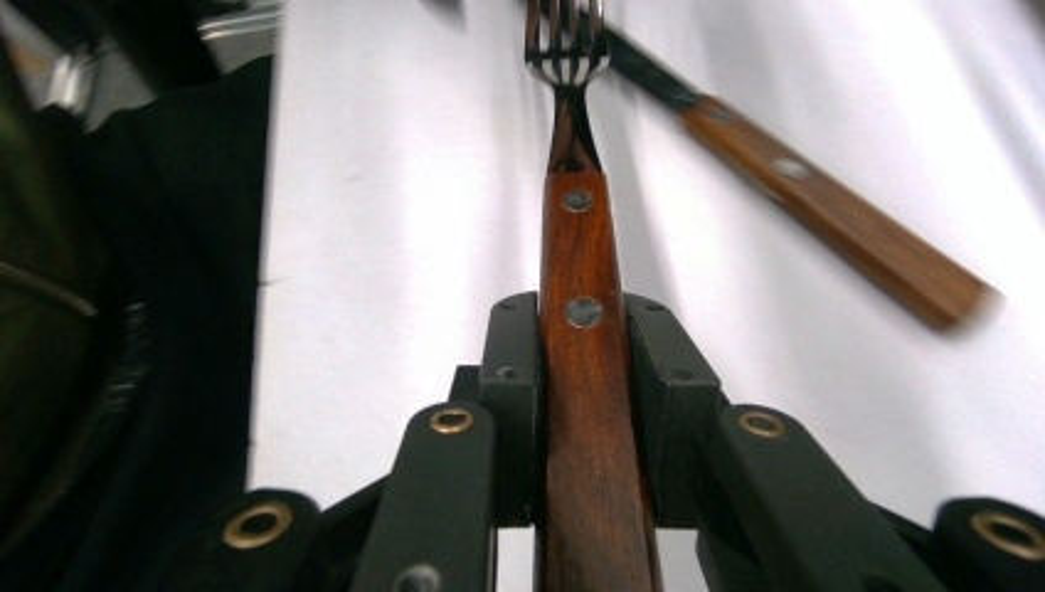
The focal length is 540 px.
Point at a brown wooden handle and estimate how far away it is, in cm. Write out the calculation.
Position in the image: (927, 282)
Endpoints: (681, 112), (968, 312)
Apparent size = √((968 − 681)² + (312 − 112)²) = 350 px
Physical size ≈ 9.7 cm
Depth = focal length × physical size ÷ apparent size = 540 × 9.7 ÷ 350 = 15.0 cm
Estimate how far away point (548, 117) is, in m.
0.19
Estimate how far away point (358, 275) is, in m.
0.17
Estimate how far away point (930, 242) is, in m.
0.16
